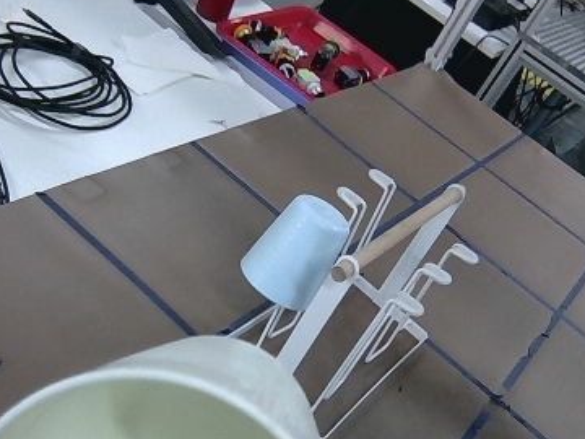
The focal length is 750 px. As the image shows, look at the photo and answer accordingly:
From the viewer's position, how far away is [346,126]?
1159mm

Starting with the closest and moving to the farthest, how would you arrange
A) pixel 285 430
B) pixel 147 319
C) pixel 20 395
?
pixel 285 430 < pixel 20 395 < pixel 147 319

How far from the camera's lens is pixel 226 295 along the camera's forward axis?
764 millimetres

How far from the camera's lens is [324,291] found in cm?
59.7

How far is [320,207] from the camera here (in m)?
0.657

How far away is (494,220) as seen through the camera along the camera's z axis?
1126 millimetres

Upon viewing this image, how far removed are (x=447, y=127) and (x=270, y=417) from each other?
3.996ft

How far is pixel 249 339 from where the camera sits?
72.8cm

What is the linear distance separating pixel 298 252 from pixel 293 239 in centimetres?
1.2

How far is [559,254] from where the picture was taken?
113.2 cm

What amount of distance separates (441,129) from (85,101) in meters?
0.592

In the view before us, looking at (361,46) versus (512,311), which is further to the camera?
(361,46)

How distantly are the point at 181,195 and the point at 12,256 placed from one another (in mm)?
223

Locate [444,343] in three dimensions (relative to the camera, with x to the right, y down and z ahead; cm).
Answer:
(17.3, 14.2, 85.4)

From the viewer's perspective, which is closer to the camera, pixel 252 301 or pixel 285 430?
pixel 285 430

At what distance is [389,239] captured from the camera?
24.96 inches

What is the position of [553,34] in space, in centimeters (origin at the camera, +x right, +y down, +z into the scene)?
(69.3, -48.9, 204.3)

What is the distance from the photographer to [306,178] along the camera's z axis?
0.998 metres

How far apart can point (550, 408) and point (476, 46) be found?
1.365 m

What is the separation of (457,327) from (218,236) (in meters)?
0.302

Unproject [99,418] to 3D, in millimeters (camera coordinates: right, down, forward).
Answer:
(-51, 53, 198)

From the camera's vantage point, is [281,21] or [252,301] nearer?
[252,301]

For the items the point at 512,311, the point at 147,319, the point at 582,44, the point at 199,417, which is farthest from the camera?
the point at 582,44
